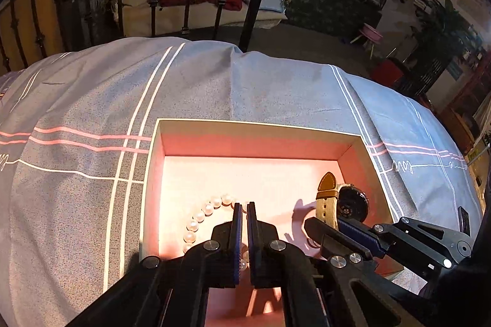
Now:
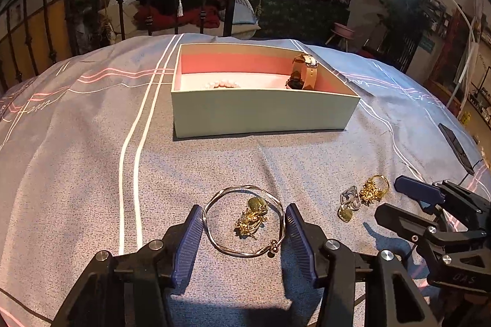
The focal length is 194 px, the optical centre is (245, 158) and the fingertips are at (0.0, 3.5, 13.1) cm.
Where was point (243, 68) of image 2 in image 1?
[255, 152]
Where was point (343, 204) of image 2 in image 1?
out of view
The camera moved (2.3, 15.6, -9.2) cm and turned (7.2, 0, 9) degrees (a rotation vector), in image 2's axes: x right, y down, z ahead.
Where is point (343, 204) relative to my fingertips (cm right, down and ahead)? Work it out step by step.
In image 1: out of view, so can't triangulate
Estimated depth ≈ 13.9 cm
Right of the camera ≈ 7.9 cm
Down from the camera ≈ 3.7 cm
From the fingertips = (right, down, depth) - fingertips = (7.9, 3.7, 13.9) - (0.0, 3.5, 13.1) = (7.9, 0.2, 0.8) cm
Is that point where the fingertips would close? no
